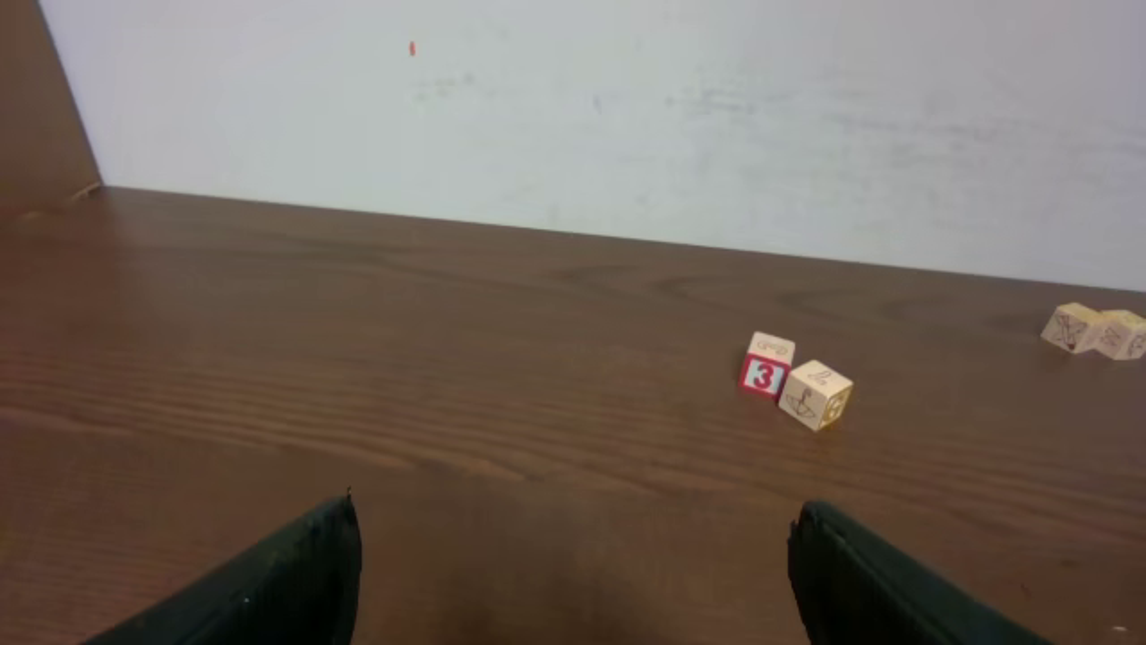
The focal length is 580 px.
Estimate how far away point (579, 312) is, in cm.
48.1
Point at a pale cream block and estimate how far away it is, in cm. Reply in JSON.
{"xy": [1077, 323], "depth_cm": 48.0}
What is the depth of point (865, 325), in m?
0.50
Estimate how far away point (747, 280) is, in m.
0.55
